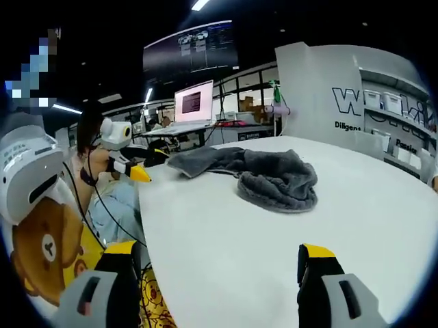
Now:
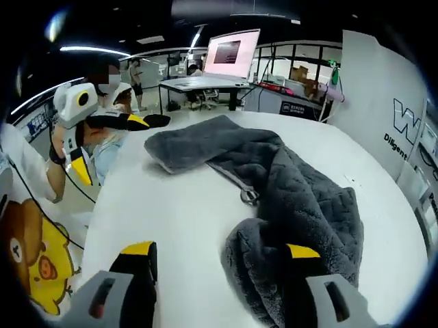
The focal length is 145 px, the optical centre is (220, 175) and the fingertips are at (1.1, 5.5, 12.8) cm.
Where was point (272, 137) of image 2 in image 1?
[239, 149]
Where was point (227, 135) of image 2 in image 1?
[215, 152]
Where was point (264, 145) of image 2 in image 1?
[237, 152]
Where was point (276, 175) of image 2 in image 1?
[248, 155]
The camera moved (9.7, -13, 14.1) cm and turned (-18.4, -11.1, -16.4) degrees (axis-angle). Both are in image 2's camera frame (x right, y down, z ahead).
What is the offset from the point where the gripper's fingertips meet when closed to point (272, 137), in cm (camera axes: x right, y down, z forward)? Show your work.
Match in image 1: (239, 149)
Lens distortion: small
With the camera's turn undone = (239, 149) rotated by (18.4, 11.1, 16.4) degrees = (288, 106)
Disparity in y = 106 - 137 = -31 px
Pixels from centre = 106 - 175 = -69 px
Depth = (focal length * move down - pixels from centre * move ahead) / disparity = (145 * (-13) - (-69) * 14.1) / (-31) = (-1885 - (-972.9)) / (-31) = -912.1 / (-31) = 29.4 cm
Right of the camera ~ 11.5 cm
Down from the camera ~ -8.4 cm
Offset = (right, down, depth) - fingertips = (11.5, -8.4, 29.4) - (1.1, 5.5, 12.8) = (10.4, -13.9, 16.6) cm
Is that point where the fingertips would close? no
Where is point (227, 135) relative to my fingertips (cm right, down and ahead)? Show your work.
Match in image 1: (215, 152)
Lens distortion: small
With the camera's turn undone = (215, 152) rotated by (18.4, 11.1, 16.4) degrees = (259, 103)
Disparity in x = 259 - 227 = 32 px
Pixels from centre = 259 - 220 = 39 px
Depth = (focal length * move right - pixels from centre * move ahead) / disparity = (145 * 9.7 - 39 * 14.1) / 32 = (1406.5 - 549.9) / 32 = 856.6 / 32 = 26.8 cm
Right of the camera ~ 1.4 cm
Down from the camera ~ -7.6 cm
Offset = (right, down, depth) - fingertips = (1.4, -7.6, 26.8) - (1.1, 5.5, 12.8) = (0.3, -13.1, 14.0) cm
Is that point where the fingertips would close? no
